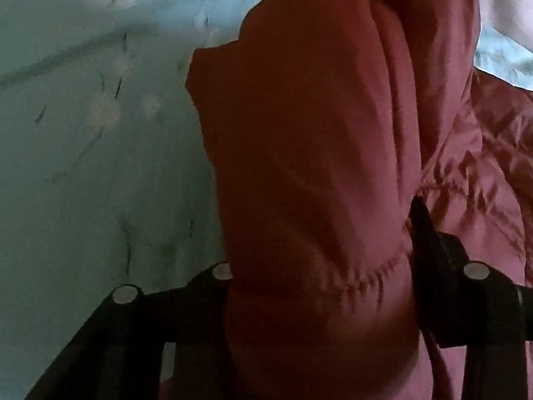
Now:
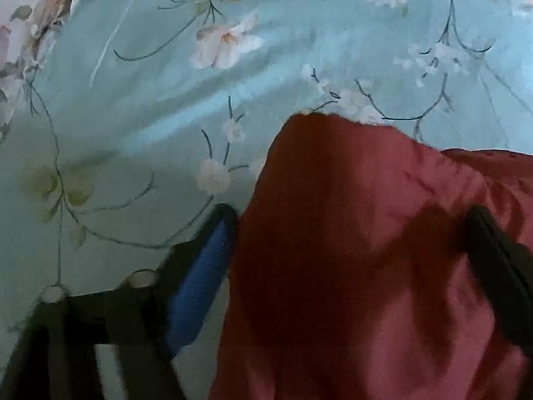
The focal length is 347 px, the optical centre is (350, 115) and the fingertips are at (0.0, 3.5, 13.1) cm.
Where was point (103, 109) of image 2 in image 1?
[1, 34]
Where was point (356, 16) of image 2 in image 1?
out of view
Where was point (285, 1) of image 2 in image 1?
out of view
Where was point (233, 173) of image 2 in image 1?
[124, 109]
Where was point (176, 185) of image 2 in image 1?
[67, 117]
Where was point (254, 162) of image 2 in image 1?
[145, 99]
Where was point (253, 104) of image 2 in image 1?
[146, 42]
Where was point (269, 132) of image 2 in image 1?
[161, 72]
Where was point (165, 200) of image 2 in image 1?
[54, 133]
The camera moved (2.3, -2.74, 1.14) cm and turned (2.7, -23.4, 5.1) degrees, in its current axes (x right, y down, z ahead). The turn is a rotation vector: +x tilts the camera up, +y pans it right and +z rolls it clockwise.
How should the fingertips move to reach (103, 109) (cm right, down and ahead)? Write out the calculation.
Match in image 1: (1, 34)
Lens distortion: too large to triangulate
Depth by eye ~ 25.3 cm
Right of the camera ~ -22.0 cm
Down from the camera ~ -0.5 cm
From the fingertips = (right, down, depth) - fingertips = (-22.0, -0.5, 25.3) - (0.0, 3.5, 13.1) = (-22.0, -4.0, 12.2) cm
Is that point where the fingertips would close? no
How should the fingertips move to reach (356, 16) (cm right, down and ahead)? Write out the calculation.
Match in image 1: out of view, so can't triangulate
Depth by eye ~ 34.3 cm
Right of the camera ~ 0.7 cm
Down from the camera ~ -10.1 cm
From the fingertips = (right, down, depth) - fingertips = (0.7, -10.1, 34.3) - (0.0, 3.5, 13.1) = (0.7, -13.6, 21.2) cm
Is that point where the fingertips would close? no
